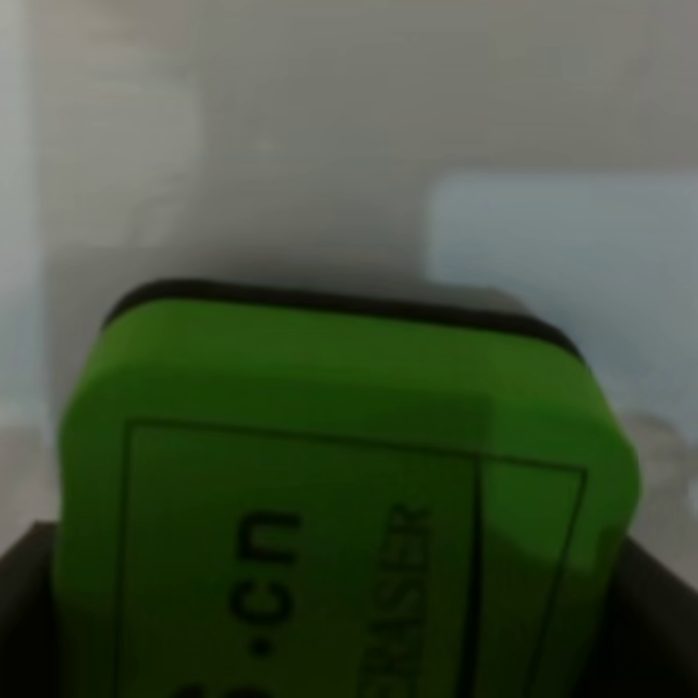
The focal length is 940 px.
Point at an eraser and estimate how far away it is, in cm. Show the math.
Position in the image: (335, 526)
Opposite edges: (61, 489), (639, 489)
Size in pixels = 639 - 61 = 578 px
Physical size ≈ 5.8 cm
Distance from the camera = focal length * physical size / size in pixels = 940 * 5.8 / 578 = 9.4 cm
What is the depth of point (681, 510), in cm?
13.8
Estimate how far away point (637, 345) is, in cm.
13.0
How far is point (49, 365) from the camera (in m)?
0.13
